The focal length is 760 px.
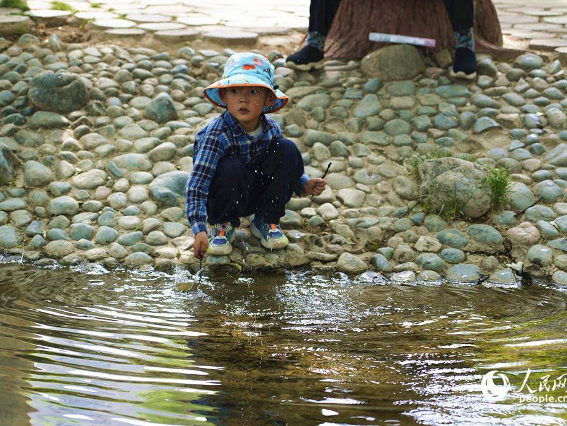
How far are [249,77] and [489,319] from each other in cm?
157

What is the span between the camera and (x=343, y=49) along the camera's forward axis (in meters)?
5.76

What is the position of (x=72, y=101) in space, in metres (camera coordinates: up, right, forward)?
(0.76, -1.44, 5.18)

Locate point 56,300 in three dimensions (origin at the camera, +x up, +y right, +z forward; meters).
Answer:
(-0.40, -1.03, 3.44)

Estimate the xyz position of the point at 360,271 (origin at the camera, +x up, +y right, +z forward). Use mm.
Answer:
(-310, 409, 4070)

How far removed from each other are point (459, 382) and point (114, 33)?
4.52 meters

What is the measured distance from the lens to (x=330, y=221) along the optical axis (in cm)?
448

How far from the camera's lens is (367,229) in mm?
4375

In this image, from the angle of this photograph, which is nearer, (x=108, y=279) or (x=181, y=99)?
(x=108, y=279)

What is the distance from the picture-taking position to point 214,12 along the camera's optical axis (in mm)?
6933

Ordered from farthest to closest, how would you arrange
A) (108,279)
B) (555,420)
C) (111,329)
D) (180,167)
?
(180,167)
(108,279)
(111,329)
(555,420)

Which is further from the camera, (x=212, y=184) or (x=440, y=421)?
(x=212, y=184)

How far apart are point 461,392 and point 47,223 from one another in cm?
279

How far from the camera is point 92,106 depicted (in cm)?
522

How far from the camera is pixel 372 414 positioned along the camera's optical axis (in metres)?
2.28

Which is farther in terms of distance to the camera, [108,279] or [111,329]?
[108,279]

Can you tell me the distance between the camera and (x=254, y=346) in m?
2.89

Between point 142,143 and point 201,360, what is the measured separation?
251 centimetres

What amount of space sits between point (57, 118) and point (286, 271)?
205 cm

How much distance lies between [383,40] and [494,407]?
3720 millimetres

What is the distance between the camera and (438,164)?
452 centimetres

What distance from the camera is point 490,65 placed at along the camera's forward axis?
216 inches

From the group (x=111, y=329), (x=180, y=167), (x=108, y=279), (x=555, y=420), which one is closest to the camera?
(x=555, y=420)
